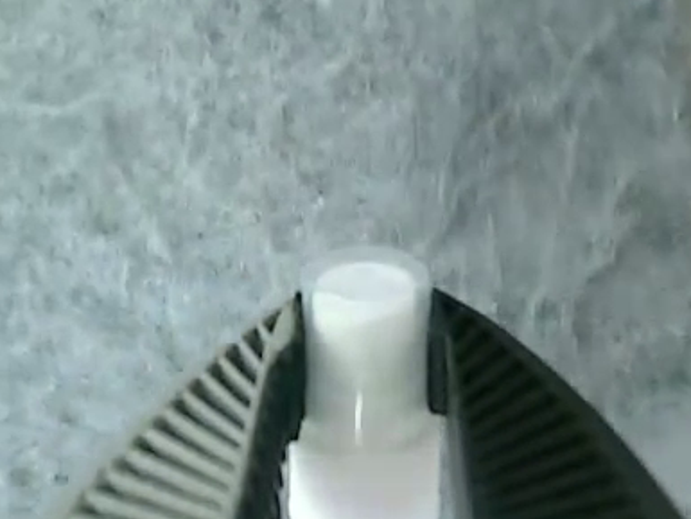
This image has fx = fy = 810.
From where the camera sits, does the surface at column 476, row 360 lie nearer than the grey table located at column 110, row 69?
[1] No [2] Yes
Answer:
2
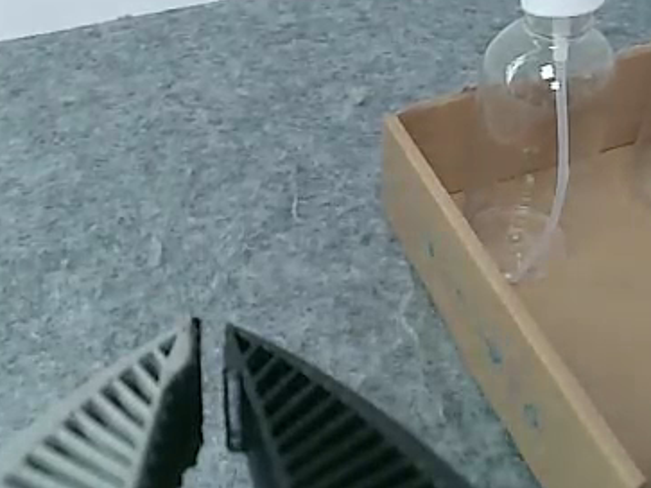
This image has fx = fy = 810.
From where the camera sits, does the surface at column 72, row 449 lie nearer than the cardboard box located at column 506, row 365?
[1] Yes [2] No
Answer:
1
